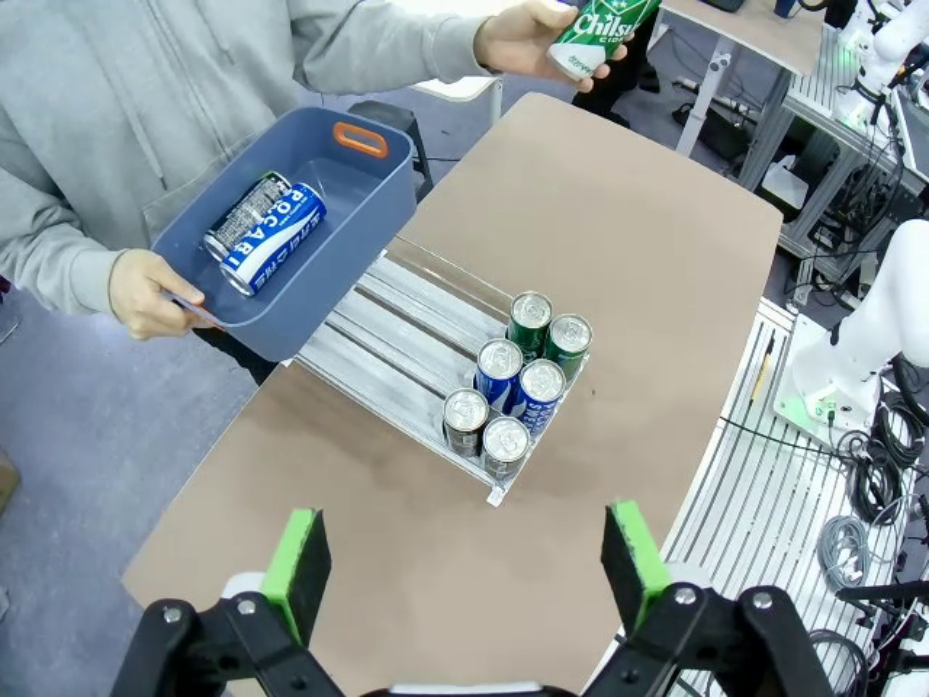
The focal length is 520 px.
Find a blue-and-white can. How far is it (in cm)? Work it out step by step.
Location: (540, 392)
Edge pixels: (518, 386), (556, 405)
Size in pixels = sqrt((556 - 518)^2 + (405 - 386)^2) = 42 px
Real size: about 4.7 cm
Distance from the camera = focal length * real size / size in pixels = 520 * 4.7 / 42 = 58.2 cm
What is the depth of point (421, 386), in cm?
72.4
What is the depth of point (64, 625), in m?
1.240
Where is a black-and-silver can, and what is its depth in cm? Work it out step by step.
Location: (466, 413)
Edge pixels: (442, 417), (484, 426)
Size in pixels = sqrt((484 - 442)^2 + (426 - 417)^2) = 43 px
Real size: about 4.7 cm
Distance from the camera = focal length * real size / size in pixels = 520 * 4.7 / 43 = 56.8 cm
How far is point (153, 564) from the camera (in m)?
0.603
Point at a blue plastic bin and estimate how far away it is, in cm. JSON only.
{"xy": [353, 159], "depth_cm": 61.9}
